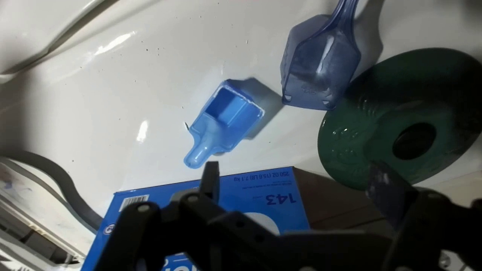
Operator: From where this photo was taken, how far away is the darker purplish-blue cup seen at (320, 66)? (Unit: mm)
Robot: 267
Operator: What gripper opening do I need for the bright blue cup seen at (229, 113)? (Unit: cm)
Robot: 6.3
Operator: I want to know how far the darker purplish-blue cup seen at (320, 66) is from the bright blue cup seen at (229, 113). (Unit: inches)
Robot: 5.6
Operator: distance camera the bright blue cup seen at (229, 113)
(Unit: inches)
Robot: 14.5
